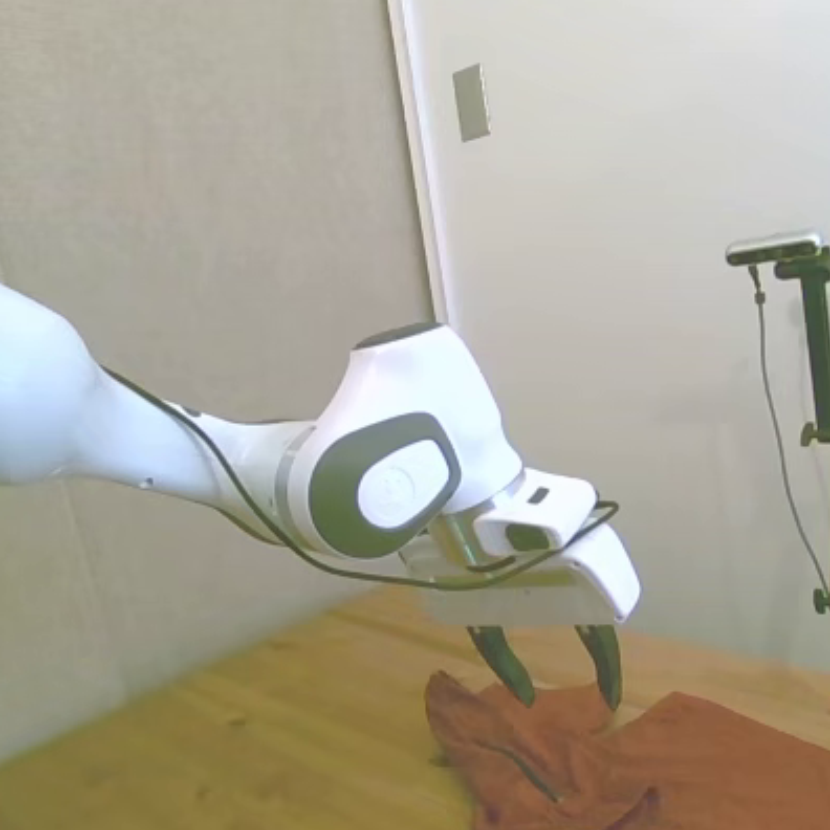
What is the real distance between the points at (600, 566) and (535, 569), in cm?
6.0
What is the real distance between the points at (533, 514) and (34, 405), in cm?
30.9
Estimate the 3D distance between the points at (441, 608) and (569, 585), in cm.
13.5
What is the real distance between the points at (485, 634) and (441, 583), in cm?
5.8
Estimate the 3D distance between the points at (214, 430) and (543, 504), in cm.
23.5
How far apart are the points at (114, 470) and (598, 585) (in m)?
0.331
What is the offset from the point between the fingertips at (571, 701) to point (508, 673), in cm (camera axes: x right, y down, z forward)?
-5.4, -2.2, 0.3
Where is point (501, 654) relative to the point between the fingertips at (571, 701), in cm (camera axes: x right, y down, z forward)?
-5.9, -4.0, -0.6
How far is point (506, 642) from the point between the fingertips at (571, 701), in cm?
7.5
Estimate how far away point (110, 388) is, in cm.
51.4
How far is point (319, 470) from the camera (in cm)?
51.0
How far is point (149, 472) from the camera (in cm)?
54.8
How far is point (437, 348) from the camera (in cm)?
55.9
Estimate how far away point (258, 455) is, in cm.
57.3
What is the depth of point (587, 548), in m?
0.585
